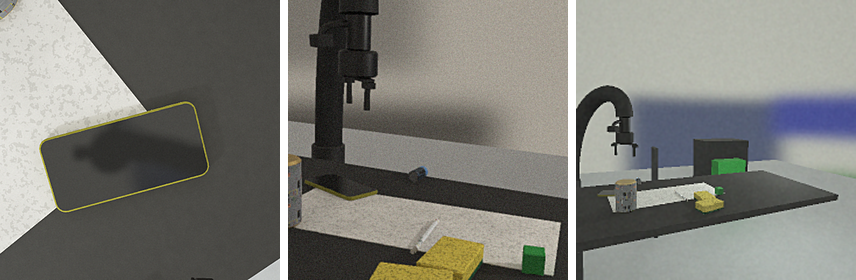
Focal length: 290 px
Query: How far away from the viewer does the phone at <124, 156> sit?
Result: The depth is 27.7 cm.
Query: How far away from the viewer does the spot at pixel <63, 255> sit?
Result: The depth is 29.1 cm.
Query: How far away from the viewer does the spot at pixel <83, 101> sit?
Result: The depth is 27.7 cm.
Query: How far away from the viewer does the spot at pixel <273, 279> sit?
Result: The depth is 121.0 cm.
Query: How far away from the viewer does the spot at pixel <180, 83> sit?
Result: The depth is 28.4 cm.
